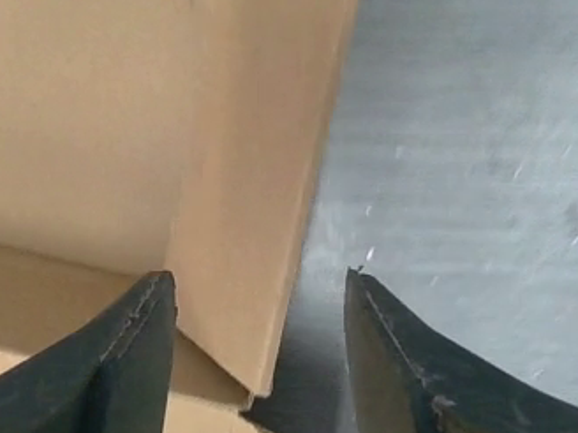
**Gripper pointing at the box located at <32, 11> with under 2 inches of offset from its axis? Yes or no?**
No

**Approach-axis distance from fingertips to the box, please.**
About 6 inches

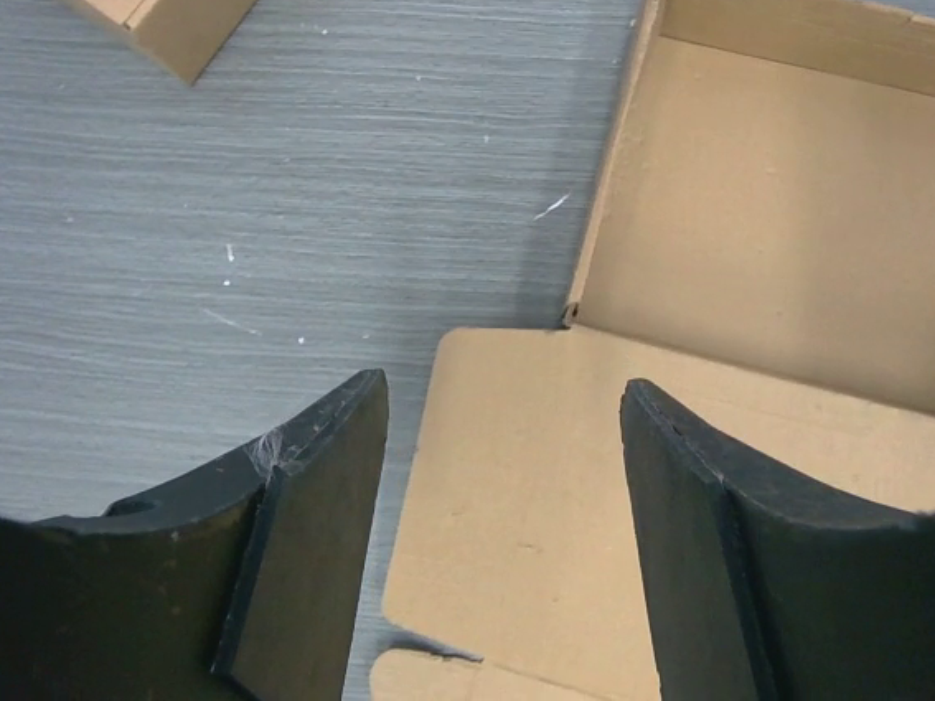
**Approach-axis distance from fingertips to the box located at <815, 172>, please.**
About 8 inches

